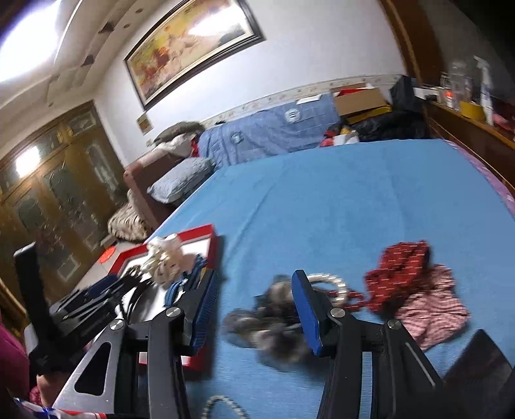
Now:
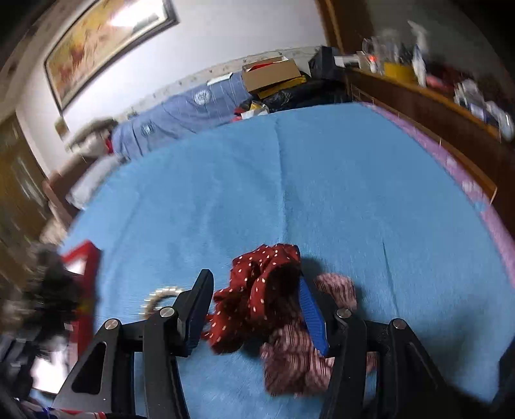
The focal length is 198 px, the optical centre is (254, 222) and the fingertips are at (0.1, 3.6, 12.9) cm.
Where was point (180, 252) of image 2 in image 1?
[321, 246]
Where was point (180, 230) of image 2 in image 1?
[316, 229]
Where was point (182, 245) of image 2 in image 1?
[321, 241]
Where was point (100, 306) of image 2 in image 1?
[227, 284]
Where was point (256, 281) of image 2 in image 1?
[409, 262]
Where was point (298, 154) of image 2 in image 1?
[404, 182]
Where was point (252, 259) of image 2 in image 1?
[400, 250]
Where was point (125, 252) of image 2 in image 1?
[255, 240]
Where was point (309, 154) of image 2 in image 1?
[412, 183]
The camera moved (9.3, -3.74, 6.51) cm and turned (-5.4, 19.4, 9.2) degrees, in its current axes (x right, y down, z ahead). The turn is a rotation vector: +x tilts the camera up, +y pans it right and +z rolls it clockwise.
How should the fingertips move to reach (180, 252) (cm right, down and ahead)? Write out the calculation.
In image 1: (321, 246)
Lens distortion: too large to triangulate
Estimated depth ≈ 22.7 cm
Right of the camera ≈ -9.0 cm
Down from the camera ≈ 3.7 cm
Offset = (right, down, depth) − fingertips = (-9.0, 3.7, 22.7) − (0.1, 3.6, 12.9) = (-9.1, 0.1, 9.8) cm
Would closing now pinch that exact spot? no
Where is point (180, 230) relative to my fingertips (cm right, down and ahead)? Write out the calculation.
In image 1: (316, 229)
Lens distortion: too large to triangulate
Estimated depth ≈ 25.4 cm
Right of the camera ≈ -9.9 cm
Down from the camera ≈ 1.2 cm
Offset = (right, down, depth) − fingertips = (-9.9, 1.2, 25.4) − (0.1, 3.6, 12.9) = (-10.0, -2.4, 12.5) cm
Would closing now pinch that exact spot? no
